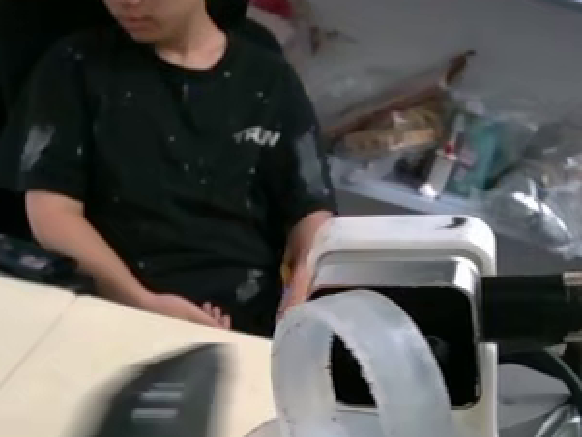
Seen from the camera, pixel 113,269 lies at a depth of 42 in.
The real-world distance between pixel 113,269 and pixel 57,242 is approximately 4 in.
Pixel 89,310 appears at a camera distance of 27 in.
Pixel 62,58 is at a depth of 45 in.
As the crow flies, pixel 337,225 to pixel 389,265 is 1 in.
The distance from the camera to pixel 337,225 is 8 in.
